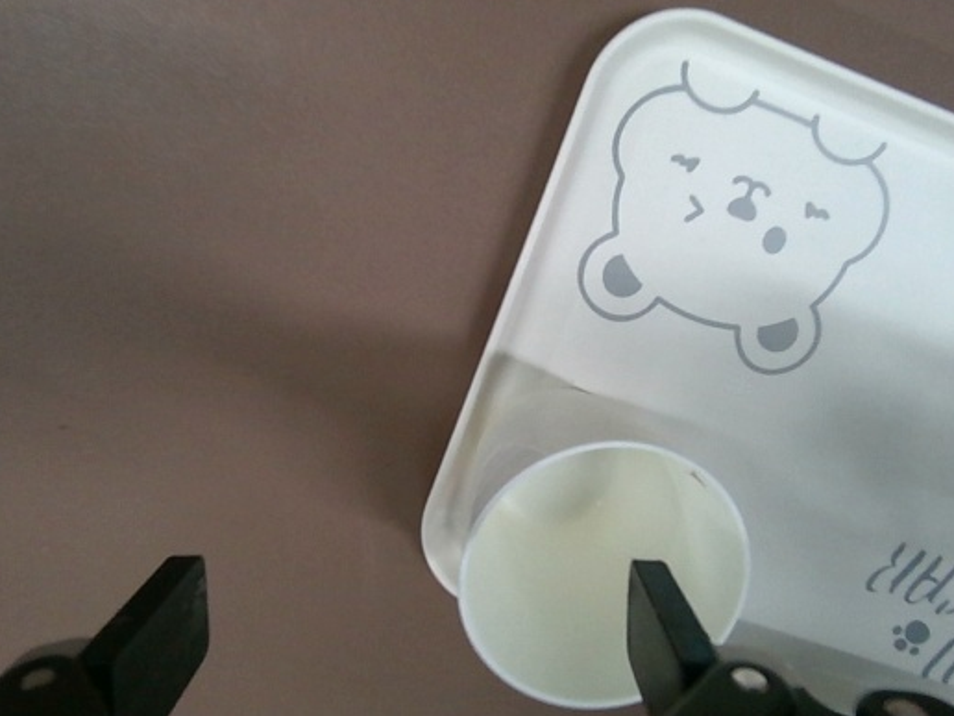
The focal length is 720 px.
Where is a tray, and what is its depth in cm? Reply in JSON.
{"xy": [782, 256], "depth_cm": 25.4}
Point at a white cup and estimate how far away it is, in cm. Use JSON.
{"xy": [581, 496], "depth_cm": 26.2}
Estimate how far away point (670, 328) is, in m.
0.26
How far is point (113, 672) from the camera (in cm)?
11.5
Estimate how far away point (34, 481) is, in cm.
26.1
